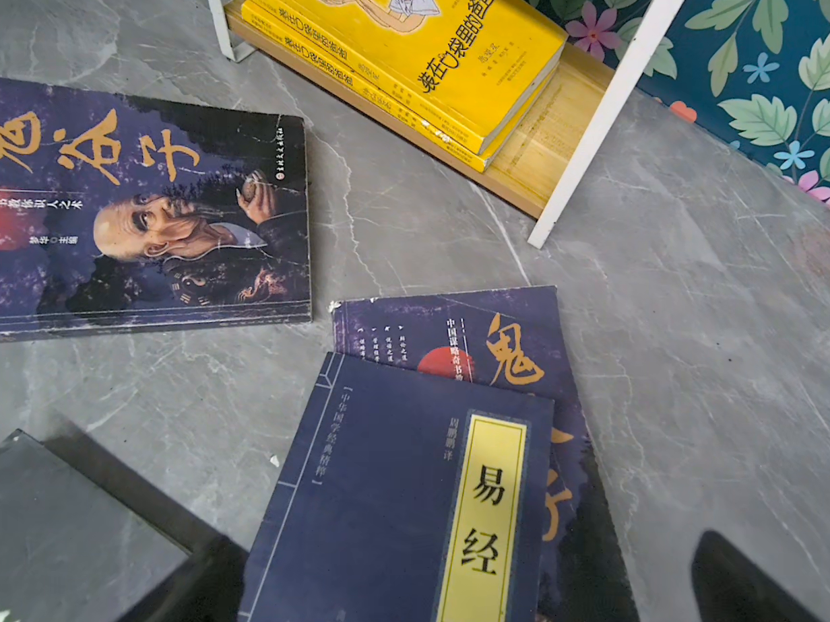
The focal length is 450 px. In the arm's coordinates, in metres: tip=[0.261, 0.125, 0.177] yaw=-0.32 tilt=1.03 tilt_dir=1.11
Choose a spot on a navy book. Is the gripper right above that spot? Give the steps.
Navy book: at (388, 537)
Where the gripper would land: (391, 575)
Gap right in the image ≈ -0.002 m
Gap up in the image ≈ 0.015 m
Image right, in the arm's axes = (cos(yaw), sin(yaw)) = (cos(-0.32), sin(-0.32)) = (0.949, -0.315)
Image up, in the arm's axes = (-sin(yaw), cos(yaw)) = (0.315, 0.949)
Move = gap right * image right + gap up * image up = -0.002 * (0.949, -0.315) + 0.015 * (0.315, 0.949) = (0.003, 0.015) m
New position = tip + move = (0.261, 0.125) + (0.003, 0.015) = (0.264, 0.140) m
Length of the move = sqrt(0.003^2 + 0.015^2) = 0.015 m
Lined up (within 0.02 m)? 0.015 < 0.02, so yes
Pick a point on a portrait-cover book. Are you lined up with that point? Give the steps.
Portrait-cover book: at (515, 340)
Where the gripper would land: (391, 575)
Gap right in the image ≈ 0.073 m
Gap up in the image ≈ 0.124 m
Image right, in the arm's axes = (cos(yaw), sin(yaw)) = (cos(-0.32), sin(-0.32)) = (0.949, -0.315)
Image up, in the arm's axes = (-sin(yaw), cos(yaw)) = (0.315, 0.949)
Move = gap right * image right + gap up * image up = 0.073 * (0.949, -0.315) + 0.124 * (0.315, 0.949) = (0.108, 0.095) m
New position = tip + move = (0.261, 0.125) + (0.108, 0.095) = (0.369, 0.220) m
Length of the move = sqrt(0.108^2 + 0.095^2) = 0.144 m
Lined up (within 0.02 m)? 0.144 >= 0.02, so no
